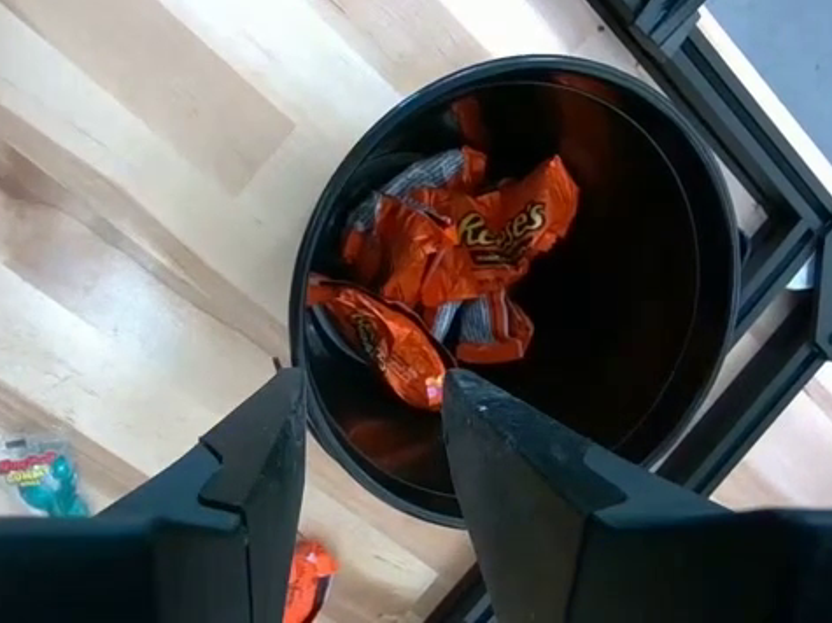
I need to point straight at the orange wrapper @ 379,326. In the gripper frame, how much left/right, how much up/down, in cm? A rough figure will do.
Go 1 cm to the right and 4 cm down.
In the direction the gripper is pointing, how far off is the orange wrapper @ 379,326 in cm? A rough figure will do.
12 cm or so.
